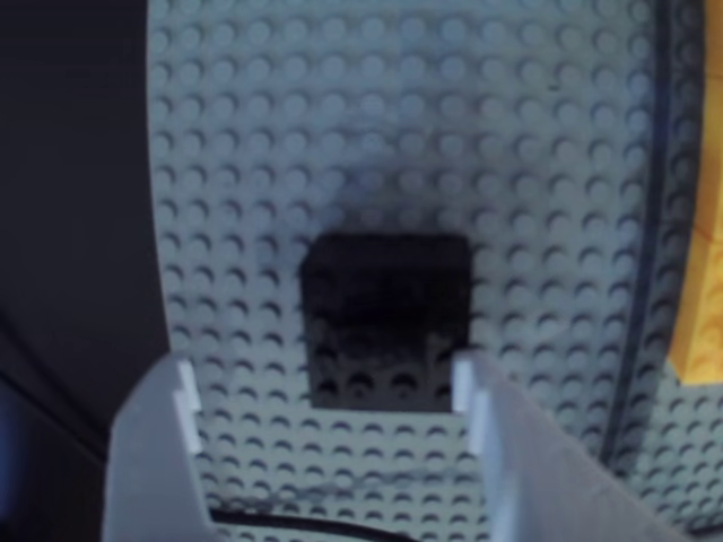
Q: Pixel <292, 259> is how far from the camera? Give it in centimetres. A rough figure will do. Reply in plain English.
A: The distance from the camera to pixel <292, 259> comes out to 14 cm.
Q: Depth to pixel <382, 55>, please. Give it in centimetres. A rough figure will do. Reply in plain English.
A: From the viewpoint of this photo, pixel <382, 55> is 12 cm away.
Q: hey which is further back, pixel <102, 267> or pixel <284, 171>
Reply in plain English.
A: Of pixel <102, 267> and pixel <284, 171>, the one sitting further away is pixel <102, 267>.
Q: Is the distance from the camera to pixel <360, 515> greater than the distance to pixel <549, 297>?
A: yes
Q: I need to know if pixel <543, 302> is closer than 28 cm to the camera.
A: yes
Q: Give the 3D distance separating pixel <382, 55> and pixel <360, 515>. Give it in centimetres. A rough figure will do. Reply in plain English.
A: Pixel <382, 55> and pixel <360, 515> are 18 cm apart.
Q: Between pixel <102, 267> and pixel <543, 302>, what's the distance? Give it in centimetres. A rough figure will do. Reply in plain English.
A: Measured in 3D, the distance from pixel <102, 267> to pixel <543, 302> is 16 cm.
